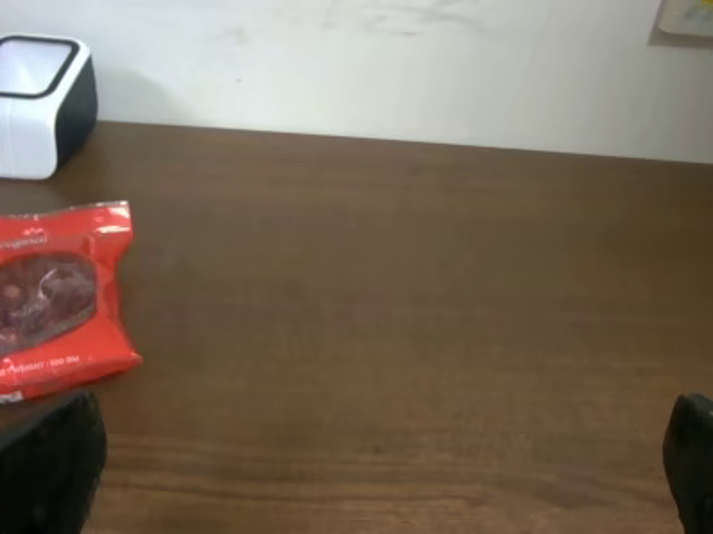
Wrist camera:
<question>Depth estimate for the packet at 25,337, please.</question>
<answer>29.2 cm</answer>
<question>Sideways, where's the packet at 25,337 compared to the fingertips?</question>
<answer>left 18.1 cm</answer>
